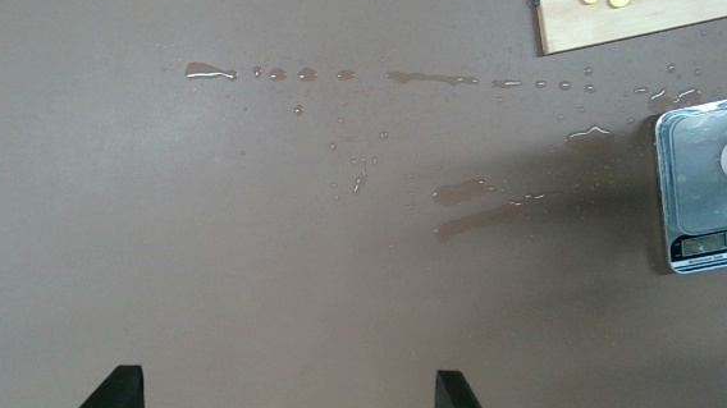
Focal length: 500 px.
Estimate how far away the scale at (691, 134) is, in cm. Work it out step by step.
Actual size ≈ 20.2 cm
Opposite edges: (691, 108), (691, 271)
Apparent size = 271 − 108 = 163 px
Depth = focal length × actual size ÷ apparent size = 500 × 20.2 ÷ 163 = 62.0 cm
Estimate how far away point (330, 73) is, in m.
0.605
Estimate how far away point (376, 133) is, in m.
0.615
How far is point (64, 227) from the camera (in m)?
0.647
